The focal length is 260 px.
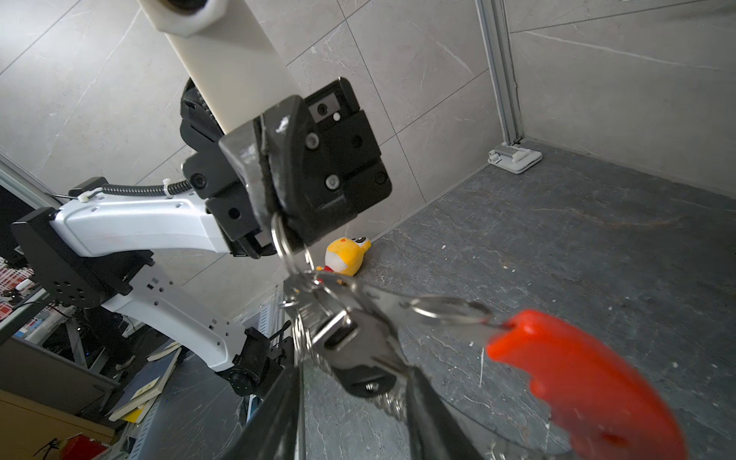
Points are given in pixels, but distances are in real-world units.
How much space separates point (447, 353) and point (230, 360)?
35.5 centimetres

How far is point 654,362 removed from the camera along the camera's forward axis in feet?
0.931

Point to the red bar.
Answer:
[589,378]

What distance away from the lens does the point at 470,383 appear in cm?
36.1

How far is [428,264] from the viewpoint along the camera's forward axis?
0.546 metres

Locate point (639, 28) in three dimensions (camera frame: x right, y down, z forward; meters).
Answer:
(0.411, -0.271, 0.370)

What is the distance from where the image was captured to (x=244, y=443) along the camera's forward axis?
2.44 inches

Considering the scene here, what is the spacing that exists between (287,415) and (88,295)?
385 millimetres

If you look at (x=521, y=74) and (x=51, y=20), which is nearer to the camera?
(x=51, y=20)

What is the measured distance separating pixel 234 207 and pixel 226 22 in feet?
0.269

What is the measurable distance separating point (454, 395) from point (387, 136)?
538mm

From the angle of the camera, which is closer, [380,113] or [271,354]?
[271,354]

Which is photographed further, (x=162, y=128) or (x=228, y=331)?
(x=162, y=128)

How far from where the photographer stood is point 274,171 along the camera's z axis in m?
0.083

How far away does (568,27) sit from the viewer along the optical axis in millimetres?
457

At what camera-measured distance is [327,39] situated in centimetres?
54.7

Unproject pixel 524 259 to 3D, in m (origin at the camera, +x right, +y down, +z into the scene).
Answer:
(0.297, 0.046, 0.442)

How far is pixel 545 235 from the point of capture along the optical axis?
451mm
